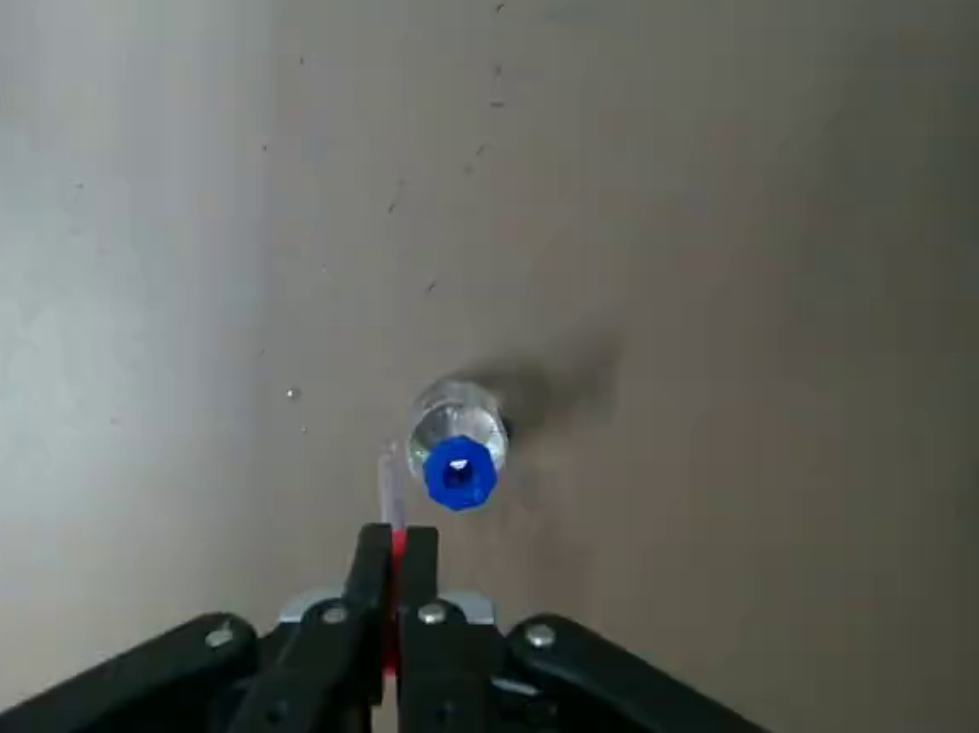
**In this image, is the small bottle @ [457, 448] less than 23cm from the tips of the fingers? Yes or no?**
yes

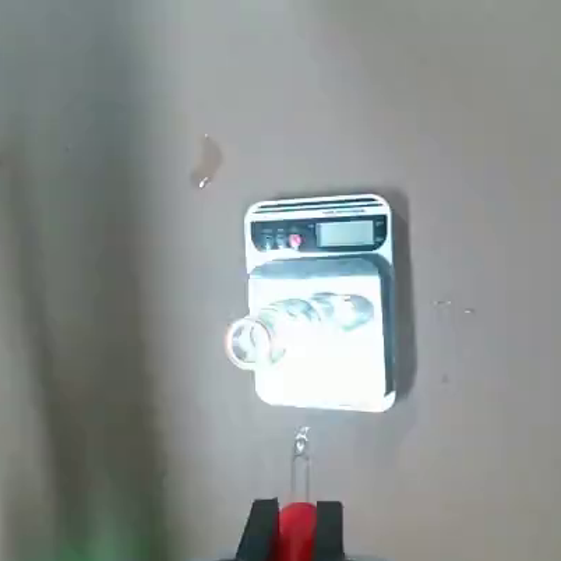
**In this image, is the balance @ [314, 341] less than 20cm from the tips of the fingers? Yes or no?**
no

